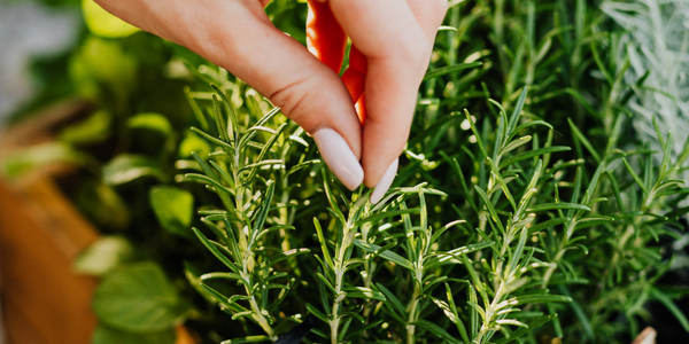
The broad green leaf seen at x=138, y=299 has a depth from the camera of 22.2 cm.
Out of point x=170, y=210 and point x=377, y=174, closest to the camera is point x=377, y=174.
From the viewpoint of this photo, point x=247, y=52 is 14.1 cm away.
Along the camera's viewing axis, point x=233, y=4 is 14.0 cm out.
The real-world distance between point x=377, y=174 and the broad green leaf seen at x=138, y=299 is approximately 13.0 cm.
